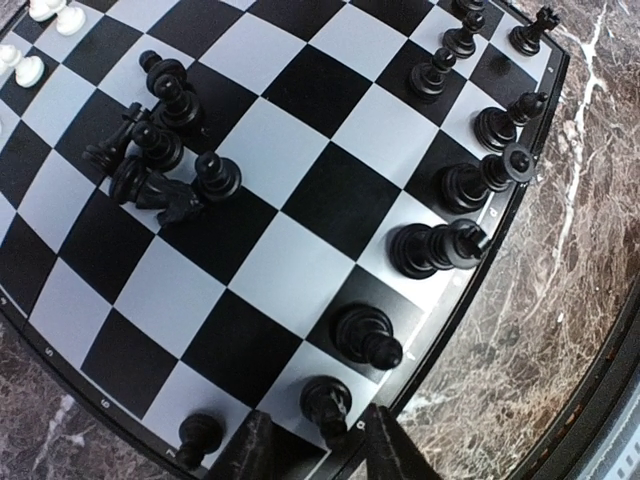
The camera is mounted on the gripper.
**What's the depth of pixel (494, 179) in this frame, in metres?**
Estimated at 0.095 metres.

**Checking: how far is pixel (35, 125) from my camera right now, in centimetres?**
Roughly 11.2 centimetres from the viewpoint.

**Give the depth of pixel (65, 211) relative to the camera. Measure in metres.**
Somewhere near 0.110 metres.

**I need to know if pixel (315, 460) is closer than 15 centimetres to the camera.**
Yes.

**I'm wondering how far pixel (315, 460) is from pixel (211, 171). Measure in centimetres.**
About 10.7 centimetres apart.

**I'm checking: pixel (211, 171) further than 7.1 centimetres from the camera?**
Yes.

